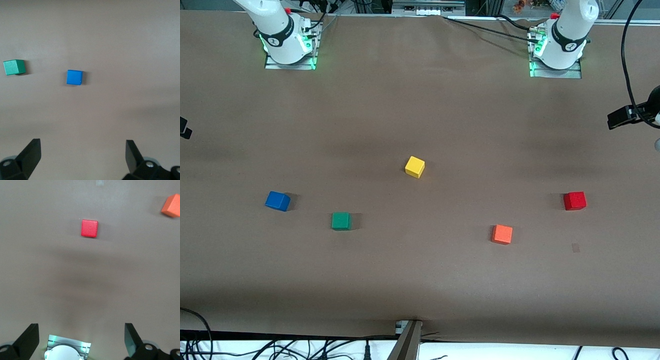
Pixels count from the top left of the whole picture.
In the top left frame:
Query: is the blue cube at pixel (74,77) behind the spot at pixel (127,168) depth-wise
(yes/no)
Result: no
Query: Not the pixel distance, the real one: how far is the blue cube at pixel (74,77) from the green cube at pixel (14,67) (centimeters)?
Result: 21.3 cm
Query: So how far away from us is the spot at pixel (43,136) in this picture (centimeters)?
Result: 60.3 cm
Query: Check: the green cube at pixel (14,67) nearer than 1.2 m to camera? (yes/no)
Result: yes
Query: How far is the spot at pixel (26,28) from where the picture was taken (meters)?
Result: 0.535 m
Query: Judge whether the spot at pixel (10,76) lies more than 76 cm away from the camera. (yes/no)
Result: no
